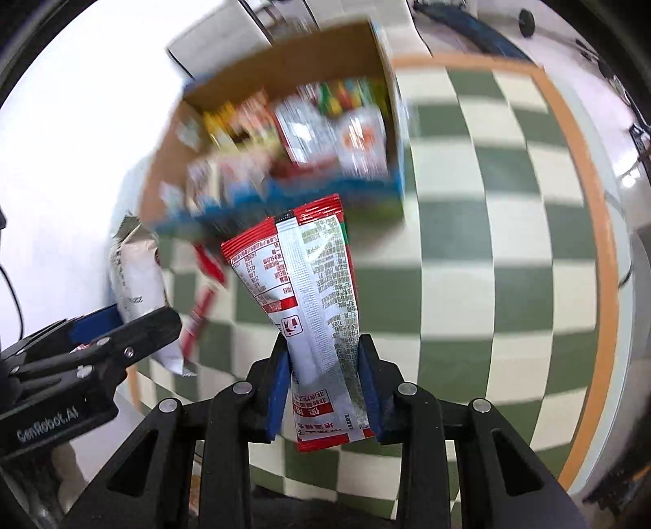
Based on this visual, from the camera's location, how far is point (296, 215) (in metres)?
0.100

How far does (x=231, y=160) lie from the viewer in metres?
0.301

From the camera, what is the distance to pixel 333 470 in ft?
0.844

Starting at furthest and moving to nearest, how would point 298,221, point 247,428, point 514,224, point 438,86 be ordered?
point 438,86 → point 514,224 → point 298,221 → point 247,428

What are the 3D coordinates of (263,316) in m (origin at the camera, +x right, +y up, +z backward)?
(-0.080, -0.052, -0.316)

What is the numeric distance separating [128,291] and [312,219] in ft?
0.482

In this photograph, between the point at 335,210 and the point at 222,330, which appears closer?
the point at 335,210

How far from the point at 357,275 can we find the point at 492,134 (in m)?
0.257

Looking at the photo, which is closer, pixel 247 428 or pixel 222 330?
pixel 247 428

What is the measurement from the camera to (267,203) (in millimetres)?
222

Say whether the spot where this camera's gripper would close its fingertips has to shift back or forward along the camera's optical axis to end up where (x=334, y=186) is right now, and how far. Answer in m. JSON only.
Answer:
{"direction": "forward", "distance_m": 0.068}

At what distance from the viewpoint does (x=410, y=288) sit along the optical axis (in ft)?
0.836

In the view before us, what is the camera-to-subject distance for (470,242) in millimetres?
235

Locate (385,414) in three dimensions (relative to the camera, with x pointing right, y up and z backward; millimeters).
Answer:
(19, -43, -68)

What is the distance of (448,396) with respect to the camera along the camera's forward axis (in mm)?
224

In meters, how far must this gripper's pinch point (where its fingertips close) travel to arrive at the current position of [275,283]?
0.048

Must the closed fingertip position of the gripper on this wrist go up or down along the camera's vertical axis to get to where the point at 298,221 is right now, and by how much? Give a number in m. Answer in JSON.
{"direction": "up", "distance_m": 0.059}

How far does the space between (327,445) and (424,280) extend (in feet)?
0.622

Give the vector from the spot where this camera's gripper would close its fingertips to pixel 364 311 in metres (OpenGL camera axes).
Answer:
(0.043, -0.002, -0.140)

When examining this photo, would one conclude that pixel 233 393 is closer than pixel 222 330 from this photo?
Yes

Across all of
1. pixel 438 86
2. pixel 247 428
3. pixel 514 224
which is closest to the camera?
pixel 247 428

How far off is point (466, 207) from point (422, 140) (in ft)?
0.337

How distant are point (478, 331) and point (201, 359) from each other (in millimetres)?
387

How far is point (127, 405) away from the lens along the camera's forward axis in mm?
447

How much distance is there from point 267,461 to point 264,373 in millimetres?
320

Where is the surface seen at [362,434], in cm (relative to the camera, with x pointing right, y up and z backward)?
(2.1, -8.8, -11.9)

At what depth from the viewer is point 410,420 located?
0.206 ft
